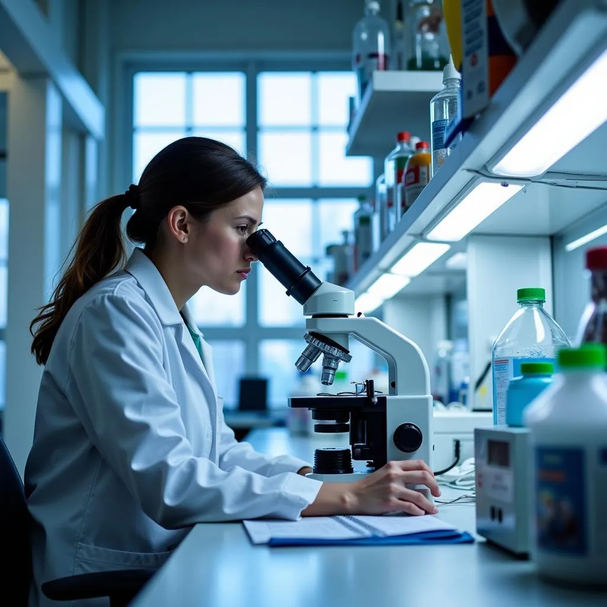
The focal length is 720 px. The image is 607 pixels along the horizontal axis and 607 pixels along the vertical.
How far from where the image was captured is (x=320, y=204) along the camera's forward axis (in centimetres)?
579

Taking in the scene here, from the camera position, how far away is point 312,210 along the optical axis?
5793mm

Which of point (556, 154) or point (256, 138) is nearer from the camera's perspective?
point (556, 154)

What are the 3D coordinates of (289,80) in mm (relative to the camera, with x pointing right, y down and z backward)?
(-114, -1822, -5863)

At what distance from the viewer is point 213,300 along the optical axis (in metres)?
5.64

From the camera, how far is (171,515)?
1.05m

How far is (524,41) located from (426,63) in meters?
1.40

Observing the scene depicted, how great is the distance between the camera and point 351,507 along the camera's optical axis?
3.59 feet

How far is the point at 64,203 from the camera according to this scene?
4641mm

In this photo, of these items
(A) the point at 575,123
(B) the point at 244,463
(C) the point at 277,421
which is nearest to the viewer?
(A) the point at 575,123

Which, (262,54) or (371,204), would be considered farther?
(262,54)

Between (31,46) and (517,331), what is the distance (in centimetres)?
289

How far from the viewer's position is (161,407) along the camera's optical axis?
1.08 metres

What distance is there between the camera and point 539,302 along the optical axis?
1316 millimetres

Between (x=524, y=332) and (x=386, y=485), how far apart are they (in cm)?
53

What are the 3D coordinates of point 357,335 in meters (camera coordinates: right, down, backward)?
(0.10, 0.06, -1.28)

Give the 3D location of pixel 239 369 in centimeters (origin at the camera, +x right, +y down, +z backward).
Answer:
(-51, 52, -567)

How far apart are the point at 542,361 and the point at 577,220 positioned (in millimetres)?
625

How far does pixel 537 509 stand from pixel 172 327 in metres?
0.81

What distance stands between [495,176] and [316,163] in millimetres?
4791

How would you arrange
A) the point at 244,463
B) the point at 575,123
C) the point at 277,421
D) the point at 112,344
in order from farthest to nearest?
the point at 277,421
the point at 244,463
the point at 112,344
the point at 575,123

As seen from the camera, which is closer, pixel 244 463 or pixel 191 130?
pixel 244 463

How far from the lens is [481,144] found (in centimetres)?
97
